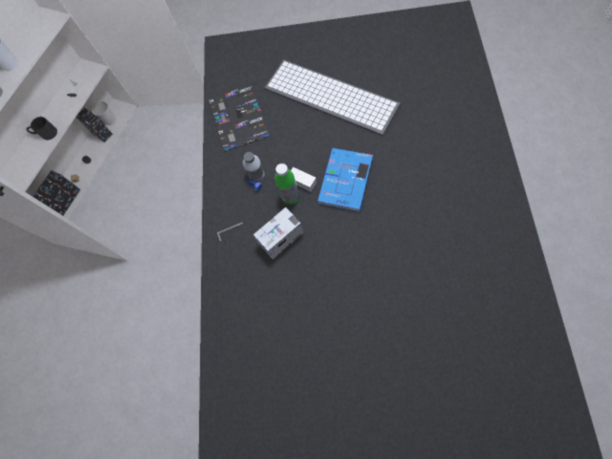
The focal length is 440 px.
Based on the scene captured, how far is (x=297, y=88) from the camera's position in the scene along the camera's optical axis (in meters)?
1.454

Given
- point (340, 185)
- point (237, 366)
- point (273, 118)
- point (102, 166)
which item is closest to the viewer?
point (237, 366)

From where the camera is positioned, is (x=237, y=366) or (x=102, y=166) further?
(x=102, y=166)

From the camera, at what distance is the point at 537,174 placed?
2011 millimetres

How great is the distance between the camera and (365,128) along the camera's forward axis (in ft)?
4.530

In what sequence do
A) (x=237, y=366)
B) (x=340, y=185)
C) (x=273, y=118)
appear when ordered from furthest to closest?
(x=273, y=118) > (x=340, y=185) > (x=237, y=366)

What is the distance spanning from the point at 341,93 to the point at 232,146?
0.395 meters

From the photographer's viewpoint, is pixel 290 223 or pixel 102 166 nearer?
pixel 290 223

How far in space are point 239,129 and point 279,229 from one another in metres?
0.413

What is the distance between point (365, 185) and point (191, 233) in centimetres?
107.5

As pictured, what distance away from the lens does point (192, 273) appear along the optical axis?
6.609 ft

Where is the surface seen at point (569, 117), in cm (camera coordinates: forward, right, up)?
(210.1, 127.0, 54.2)

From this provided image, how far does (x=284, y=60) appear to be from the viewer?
150.6 cm

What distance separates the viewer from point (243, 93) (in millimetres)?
1479

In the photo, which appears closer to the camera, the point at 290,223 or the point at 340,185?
the point at 290,223

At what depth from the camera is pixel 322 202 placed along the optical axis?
129.7cm

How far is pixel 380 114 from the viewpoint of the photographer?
54.47 inches

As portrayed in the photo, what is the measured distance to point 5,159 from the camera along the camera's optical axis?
194.6 centimetres

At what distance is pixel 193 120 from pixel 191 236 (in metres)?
0.656

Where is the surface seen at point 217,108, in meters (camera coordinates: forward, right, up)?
(1.467, -0.295, 0.403)

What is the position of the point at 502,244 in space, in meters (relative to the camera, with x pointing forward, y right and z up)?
(1.208, 0.543, -0.041)

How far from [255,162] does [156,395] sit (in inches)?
45.16

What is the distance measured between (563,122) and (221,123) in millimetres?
1656
